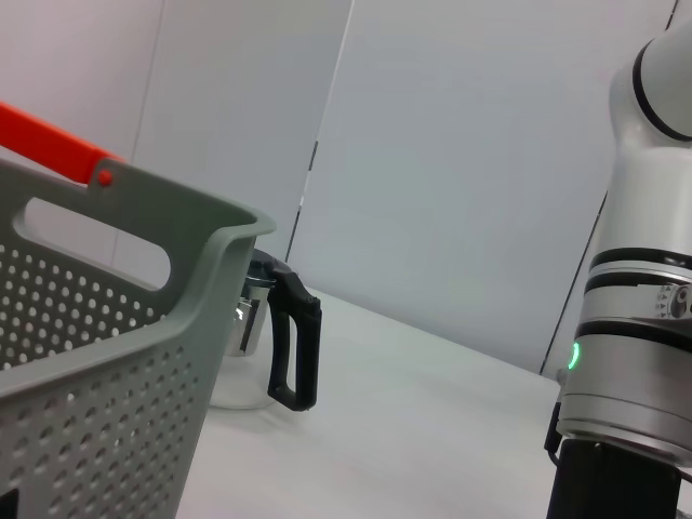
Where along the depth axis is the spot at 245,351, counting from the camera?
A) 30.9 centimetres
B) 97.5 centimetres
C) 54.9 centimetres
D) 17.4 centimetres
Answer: C) 54.9 centimetres
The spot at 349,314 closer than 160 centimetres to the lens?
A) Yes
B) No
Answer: A) Yes
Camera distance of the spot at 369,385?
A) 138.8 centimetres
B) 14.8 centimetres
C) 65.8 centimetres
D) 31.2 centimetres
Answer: C) 65.8 centimetres
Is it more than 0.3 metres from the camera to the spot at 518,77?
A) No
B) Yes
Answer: B) Yes
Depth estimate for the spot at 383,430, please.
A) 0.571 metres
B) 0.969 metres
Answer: A) 0.571 metres
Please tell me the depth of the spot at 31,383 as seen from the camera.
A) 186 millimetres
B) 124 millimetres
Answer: A) 186 millimetres
